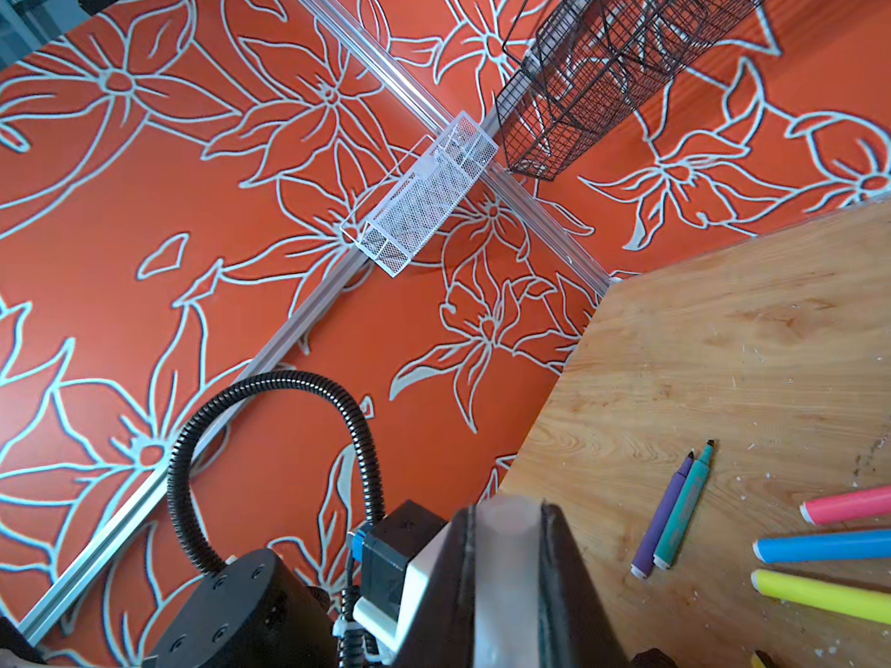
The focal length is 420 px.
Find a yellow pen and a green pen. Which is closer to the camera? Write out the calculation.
Yellow pen: at (875, 605), depth ≈ 25.3 cm
Green pen: at (679, 522), depth ≈ 39.3 cm
Depths: 25.3 < 39.3
Closer: yellow pen
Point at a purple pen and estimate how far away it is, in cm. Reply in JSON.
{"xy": [641, 566], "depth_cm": 39.3}
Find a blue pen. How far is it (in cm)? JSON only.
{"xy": [879, 543], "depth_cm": 26.9}
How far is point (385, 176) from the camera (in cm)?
79.4
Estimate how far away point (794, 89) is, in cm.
46.9
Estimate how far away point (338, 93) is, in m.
0.784
